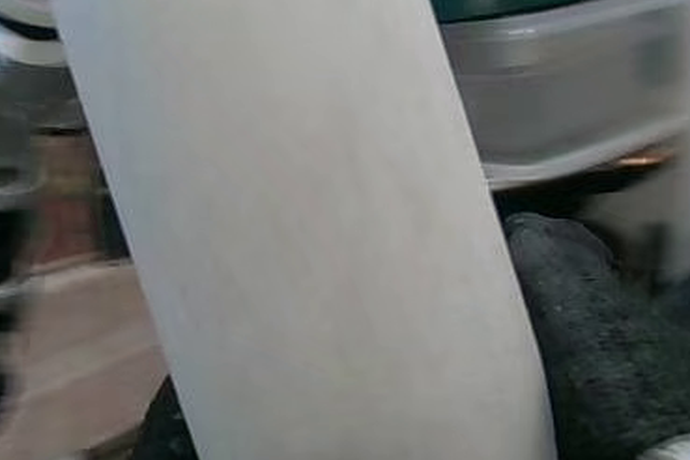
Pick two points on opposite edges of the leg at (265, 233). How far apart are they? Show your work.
True span ~ 3.1 cm
Edge pixels: (139, 273), (480, 167)
Span in the image = sqrt((480 - 139)**2 + (273 - 167)**2) = 357 px
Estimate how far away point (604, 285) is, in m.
0.071
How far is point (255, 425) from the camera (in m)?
0.061
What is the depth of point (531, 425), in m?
0.064
